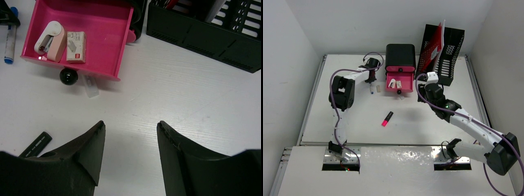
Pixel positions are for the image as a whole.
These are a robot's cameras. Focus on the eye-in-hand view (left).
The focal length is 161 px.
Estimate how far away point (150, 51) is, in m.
0.360
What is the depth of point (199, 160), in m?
0.057
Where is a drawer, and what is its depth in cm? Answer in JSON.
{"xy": [118, 44], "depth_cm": 28.9}
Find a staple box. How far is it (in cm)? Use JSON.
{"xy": [76, 41], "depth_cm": 28.0}
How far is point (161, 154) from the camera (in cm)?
12.8
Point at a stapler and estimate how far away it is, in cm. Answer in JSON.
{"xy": [51, 36], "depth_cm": 27.7}
